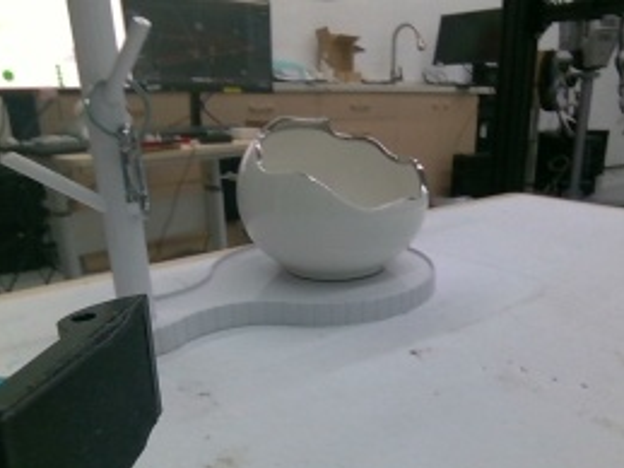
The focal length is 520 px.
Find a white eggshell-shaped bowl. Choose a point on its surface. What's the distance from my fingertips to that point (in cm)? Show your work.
Where the fingertips would meet: at (398, 324), depth ≈ 11.4 cm
White eggshell-shaped bowl: at (331, 196), depth ≈ 32.0 cm
Ahead = object depth − fingertip depth = 32.0 − 11.4 = 20.6 cm
Right of the fingertips ≈ -2.4 cm
Down from the fingertips ≈ -6.4 cm
Straight-line distance = √(ahead² + right² + down²) = √(20.6² + (-2.4)² + (-6.4)²) = 21.7 cm
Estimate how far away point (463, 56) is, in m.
2.95
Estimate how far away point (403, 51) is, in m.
3.01
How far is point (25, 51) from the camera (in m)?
1.44
